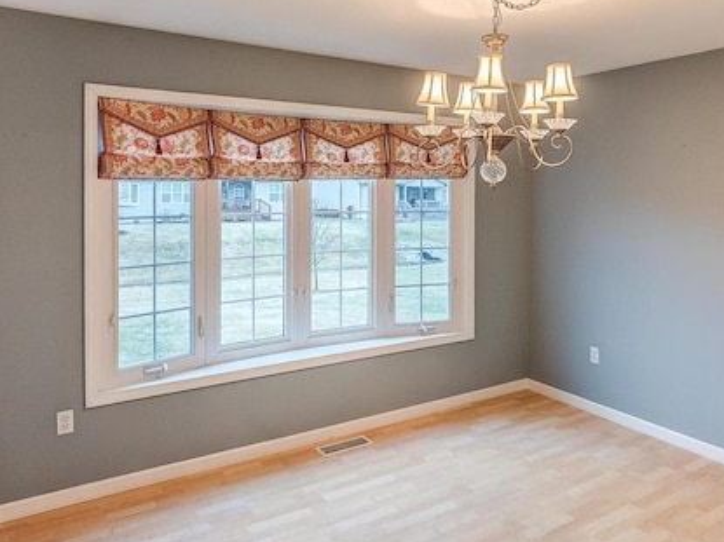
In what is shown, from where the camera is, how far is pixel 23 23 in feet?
10.8

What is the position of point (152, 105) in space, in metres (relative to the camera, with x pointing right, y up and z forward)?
(-1.06, 0.85, 3.62)

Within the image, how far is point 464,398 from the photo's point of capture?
16.0ft

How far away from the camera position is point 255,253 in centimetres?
414

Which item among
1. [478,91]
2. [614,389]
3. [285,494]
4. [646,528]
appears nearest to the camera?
[478,91]

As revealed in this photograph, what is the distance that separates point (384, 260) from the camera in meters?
4.59

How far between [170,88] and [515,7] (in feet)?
5.99

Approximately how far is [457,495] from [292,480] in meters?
0.92

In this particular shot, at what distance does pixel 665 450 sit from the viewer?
390 centimetres

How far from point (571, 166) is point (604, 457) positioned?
2.05 meters

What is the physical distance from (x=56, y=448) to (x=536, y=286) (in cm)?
338

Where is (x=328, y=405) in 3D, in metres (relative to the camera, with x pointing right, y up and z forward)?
(-0.21, -0.86, 4.29)

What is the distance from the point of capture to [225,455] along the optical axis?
12.8 ft

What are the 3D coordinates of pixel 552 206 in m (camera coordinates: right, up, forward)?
(1.42, 0.48, 4.89)

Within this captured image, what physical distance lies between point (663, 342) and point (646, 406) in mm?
464

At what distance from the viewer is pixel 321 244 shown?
14.4 feet

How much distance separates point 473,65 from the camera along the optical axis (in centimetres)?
415

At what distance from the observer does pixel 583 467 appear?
3.69 meters

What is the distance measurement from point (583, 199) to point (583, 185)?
10cm

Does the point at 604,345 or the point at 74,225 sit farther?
the point at 604,345

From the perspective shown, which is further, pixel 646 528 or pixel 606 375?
pixel 606 375

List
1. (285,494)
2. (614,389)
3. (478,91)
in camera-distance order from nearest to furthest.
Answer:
1. (478,91)
2. (285,494)
3. (614,389)
